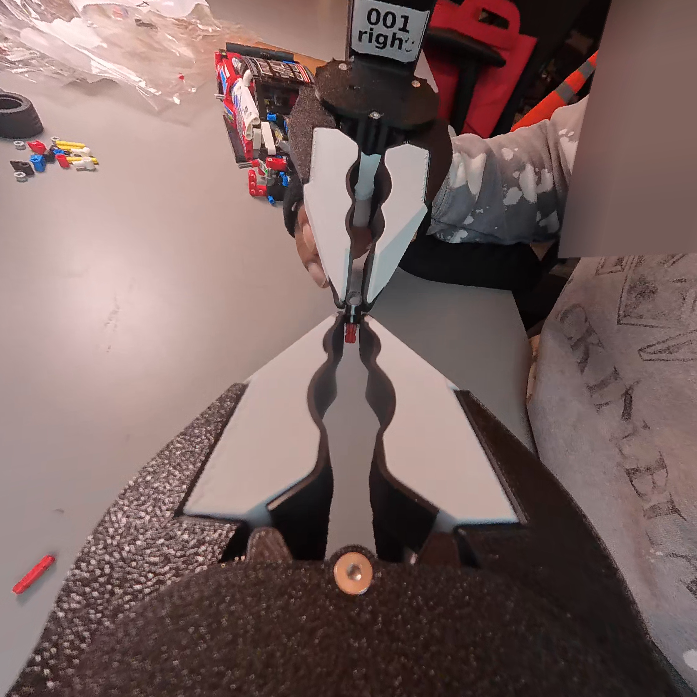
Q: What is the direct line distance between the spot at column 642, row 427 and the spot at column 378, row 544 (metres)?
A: Approximately 0.166 m
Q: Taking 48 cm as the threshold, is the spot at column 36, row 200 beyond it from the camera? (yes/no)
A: No
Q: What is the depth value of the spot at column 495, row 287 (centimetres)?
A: Approximately 35.1 cm
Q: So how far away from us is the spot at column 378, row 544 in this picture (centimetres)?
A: Approximately 18.9 cm
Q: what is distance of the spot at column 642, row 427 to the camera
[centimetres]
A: Approximately 18.9 cm
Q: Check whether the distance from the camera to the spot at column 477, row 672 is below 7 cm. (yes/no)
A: Yes
